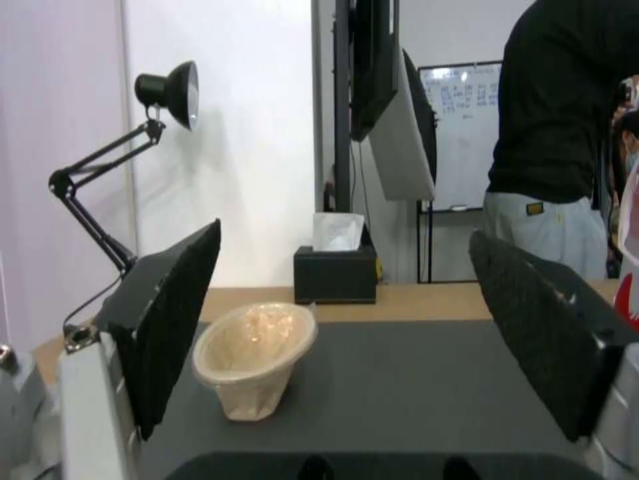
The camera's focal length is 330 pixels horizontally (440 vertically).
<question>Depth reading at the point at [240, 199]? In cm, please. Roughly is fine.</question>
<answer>about 93cm</answer>
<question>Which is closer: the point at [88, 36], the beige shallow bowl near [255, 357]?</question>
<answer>the beige shallow bowl near [255, 357]</answer>
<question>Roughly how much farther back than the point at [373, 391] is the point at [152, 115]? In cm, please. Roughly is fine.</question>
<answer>about 36cm</answer>
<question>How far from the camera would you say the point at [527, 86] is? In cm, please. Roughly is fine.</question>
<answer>about 110cm</answer>
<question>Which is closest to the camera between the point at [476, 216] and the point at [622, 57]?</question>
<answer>the point at [622, 57]</answer>
